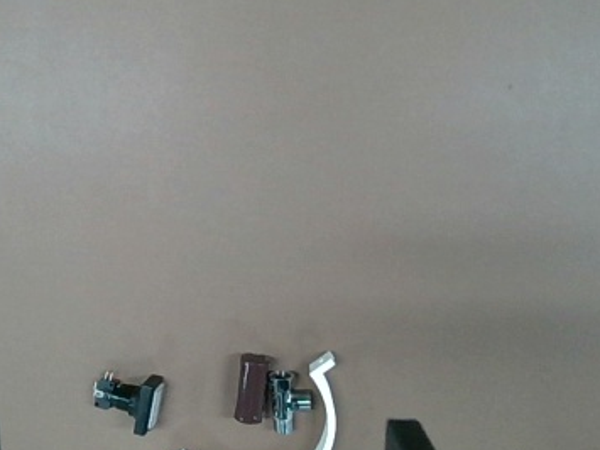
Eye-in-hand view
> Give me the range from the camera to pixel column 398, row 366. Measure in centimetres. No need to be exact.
66
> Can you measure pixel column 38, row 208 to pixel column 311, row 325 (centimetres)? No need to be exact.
29
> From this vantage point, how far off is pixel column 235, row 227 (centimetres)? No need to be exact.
63
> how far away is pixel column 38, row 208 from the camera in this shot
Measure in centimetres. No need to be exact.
61
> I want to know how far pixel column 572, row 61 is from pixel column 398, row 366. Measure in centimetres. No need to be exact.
33
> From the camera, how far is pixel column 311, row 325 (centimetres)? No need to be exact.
64
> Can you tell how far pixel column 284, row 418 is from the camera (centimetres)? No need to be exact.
63
